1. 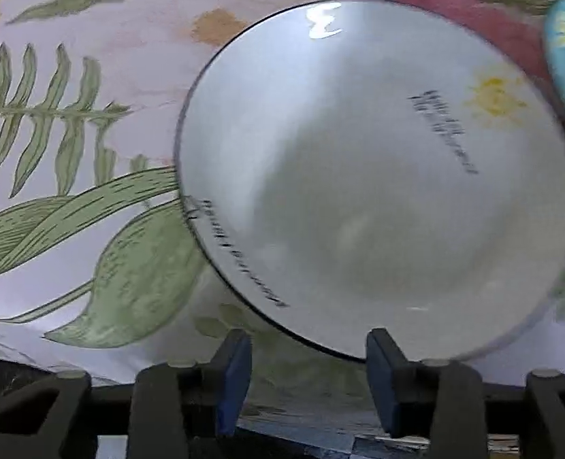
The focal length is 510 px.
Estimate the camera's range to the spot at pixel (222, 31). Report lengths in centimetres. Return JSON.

{"result_cm": 29.6}

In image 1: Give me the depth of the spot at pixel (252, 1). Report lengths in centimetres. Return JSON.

{"result_cm": 30.9}

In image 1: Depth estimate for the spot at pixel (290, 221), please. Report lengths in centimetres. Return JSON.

{"result_cm": 23.8}

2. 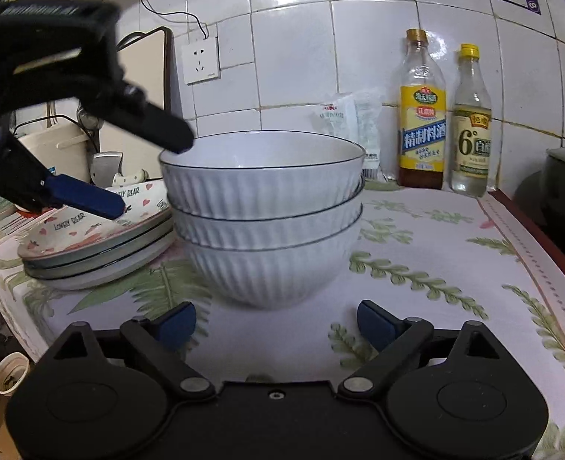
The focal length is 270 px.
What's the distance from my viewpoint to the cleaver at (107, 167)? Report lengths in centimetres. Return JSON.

{"result_cm": 59.8}

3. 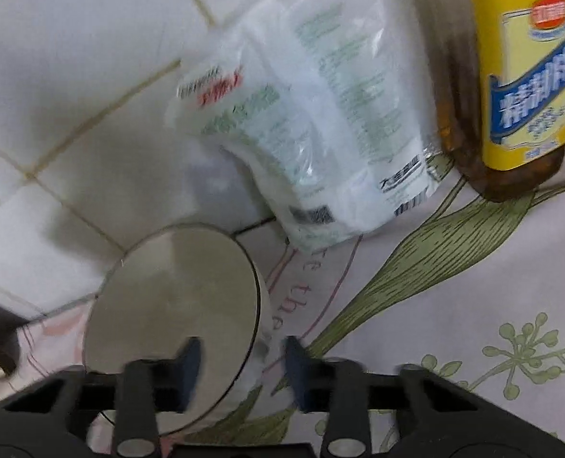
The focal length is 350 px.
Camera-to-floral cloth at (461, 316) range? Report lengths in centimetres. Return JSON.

{"result_cm": 17.1}

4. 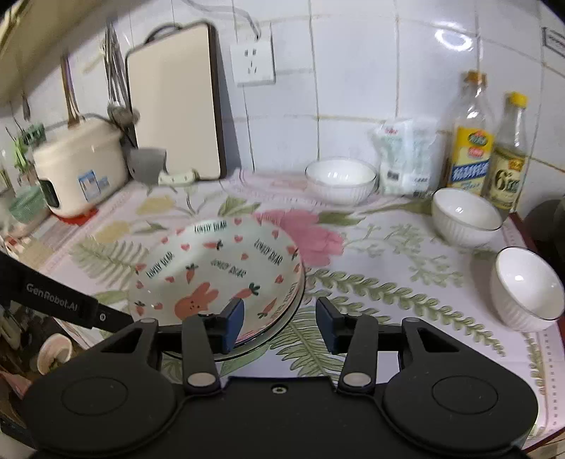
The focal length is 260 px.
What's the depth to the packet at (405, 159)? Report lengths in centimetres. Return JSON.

{"result_cm": 40.8}

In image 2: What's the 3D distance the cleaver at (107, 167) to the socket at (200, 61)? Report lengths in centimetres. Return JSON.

{"result_cm": 35.8}

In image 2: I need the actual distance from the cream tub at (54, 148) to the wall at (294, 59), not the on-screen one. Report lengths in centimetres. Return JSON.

{"result_cm": 60.8}

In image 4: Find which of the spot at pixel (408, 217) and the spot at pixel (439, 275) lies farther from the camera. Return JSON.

{"result": "spot at pixel (408, 217)"}

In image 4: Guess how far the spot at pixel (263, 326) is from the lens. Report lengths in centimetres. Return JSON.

{"result_cm": 22.2}

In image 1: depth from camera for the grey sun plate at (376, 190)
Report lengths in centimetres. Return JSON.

{"result_cm": 25.5}

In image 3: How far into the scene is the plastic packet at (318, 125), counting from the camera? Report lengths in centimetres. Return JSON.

{"result_cm": 16.3}

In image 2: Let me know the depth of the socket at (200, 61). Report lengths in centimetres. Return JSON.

{"result_cm": 47.7}

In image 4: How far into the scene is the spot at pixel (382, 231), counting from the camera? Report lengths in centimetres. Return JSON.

{"result_cm": 38.0}

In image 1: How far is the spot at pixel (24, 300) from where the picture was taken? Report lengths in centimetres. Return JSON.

{"result_cm": 22.6}

